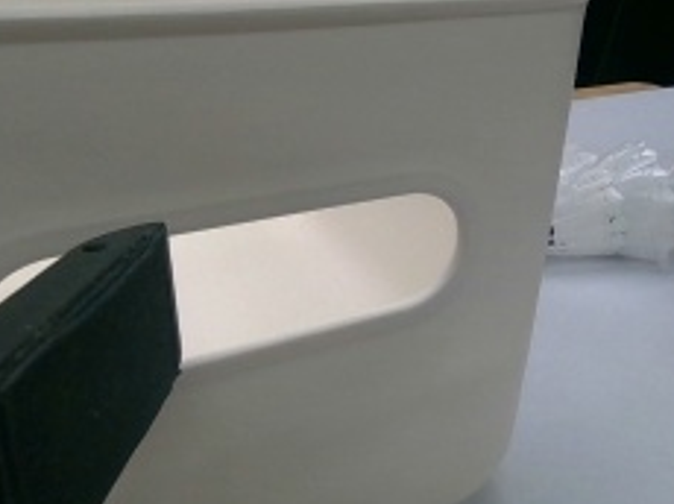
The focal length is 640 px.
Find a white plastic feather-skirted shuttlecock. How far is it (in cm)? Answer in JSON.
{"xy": [640, 206], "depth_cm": 31.5}
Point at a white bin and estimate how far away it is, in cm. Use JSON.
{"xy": [54, 86], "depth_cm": 8.9}
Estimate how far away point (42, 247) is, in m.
0.097
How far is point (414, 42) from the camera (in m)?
0.114
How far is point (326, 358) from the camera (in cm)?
13.4
